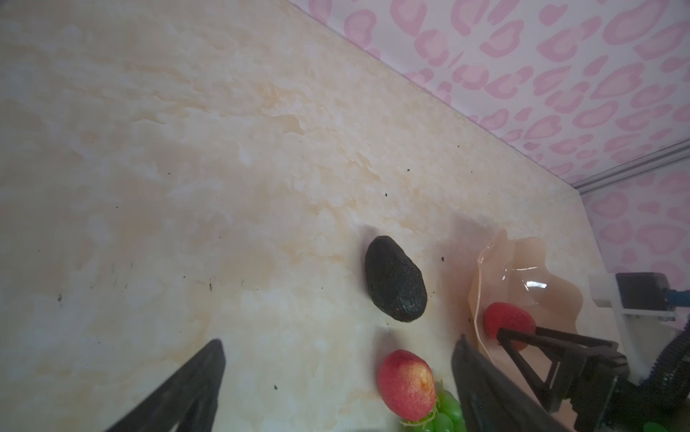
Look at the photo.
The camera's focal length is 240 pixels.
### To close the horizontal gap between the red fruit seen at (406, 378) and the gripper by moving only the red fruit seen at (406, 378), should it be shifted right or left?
left

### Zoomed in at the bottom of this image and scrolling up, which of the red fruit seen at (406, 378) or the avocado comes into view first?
the red fruit

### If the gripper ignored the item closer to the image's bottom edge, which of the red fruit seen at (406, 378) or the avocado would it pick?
the avocado

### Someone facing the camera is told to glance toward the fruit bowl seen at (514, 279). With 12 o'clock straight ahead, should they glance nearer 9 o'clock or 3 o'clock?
9 o'clock

